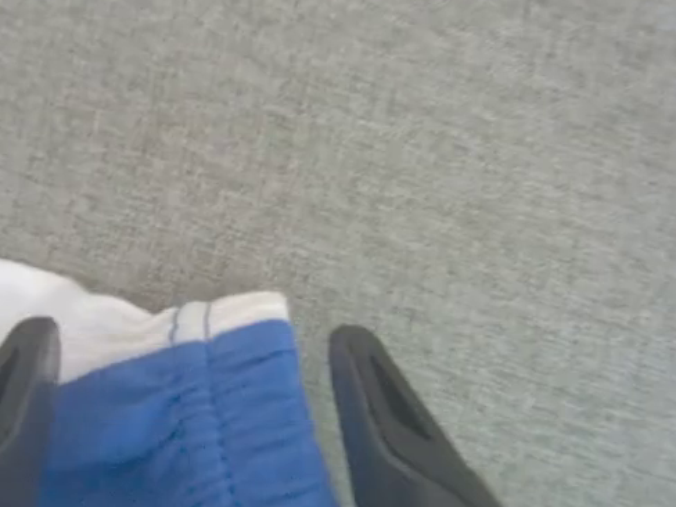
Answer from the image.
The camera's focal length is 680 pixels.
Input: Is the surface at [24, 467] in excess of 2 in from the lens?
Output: yes
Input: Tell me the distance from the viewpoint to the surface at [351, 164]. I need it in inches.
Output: ~5.0 in
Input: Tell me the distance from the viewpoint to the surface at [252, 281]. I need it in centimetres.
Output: ~12.0 cm
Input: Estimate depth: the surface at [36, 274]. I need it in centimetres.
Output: ~10.8 cm
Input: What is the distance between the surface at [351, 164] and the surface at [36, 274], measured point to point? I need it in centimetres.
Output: ~5.9 cm
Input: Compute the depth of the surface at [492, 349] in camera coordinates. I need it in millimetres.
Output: ~130 mm
